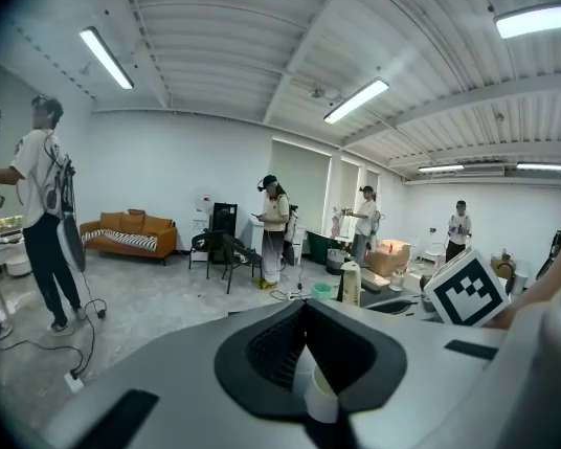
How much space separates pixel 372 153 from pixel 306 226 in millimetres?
2594

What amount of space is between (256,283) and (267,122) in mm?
2779

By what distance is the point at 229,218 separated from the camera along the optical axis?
2601 millimetres

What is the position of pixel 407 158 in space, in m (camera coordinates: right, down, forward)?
(3.208, -1.721, 3.110)

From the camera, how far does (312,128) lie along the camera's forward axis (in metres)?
2.972

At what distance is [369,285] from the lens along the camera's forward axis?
436 mm

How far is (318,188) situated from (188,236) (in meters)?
2.900

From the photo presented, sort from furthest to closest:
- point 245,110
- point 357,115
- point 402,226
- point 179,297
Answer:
1. point 402,226
2. point 245,110
3. point 357,115
4. point 179,297

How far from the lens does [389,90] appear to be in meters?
1.426

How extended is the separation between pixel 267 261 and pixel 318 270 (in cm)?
122.5

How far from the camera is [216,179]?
109.88 inches

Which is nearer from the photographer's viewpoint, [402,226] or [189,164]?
[189,164]

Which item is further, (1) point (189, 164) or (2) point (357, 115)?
(1) point (189, 164)

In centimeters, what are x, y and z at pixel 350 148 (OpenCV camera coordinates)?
(160.3, -181.8, 327.7)

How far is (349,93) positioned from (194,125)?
268.2 centimetres

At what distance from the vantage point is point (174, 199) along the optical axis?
101.88 inches

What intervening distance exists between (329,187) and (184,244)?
3302mm

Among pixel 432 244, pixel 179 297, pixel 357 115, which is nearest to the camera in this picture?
pixel 179 297

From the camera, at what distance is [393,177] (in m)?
4.042

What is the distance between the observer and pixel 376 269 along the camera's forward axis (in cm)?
271.1

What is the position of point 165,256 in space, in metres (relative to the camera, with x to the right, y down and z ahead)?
(-2.031, 0.564, 2.498)

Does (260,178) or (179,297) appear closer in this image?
(179,297)

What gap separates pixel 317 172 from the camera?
3508 millimetres
